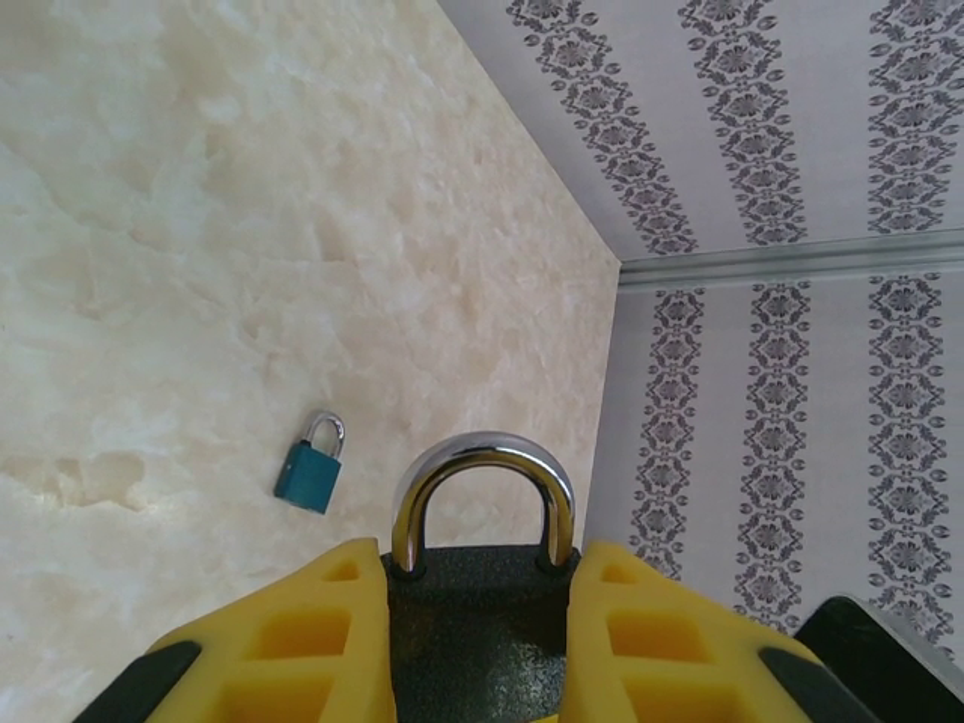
Camera-frame coordinates of the silver shackle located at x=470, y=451 (x right, y down, z forward), in centimetres?
Answer:
(0.0, 1.1, 8.0)
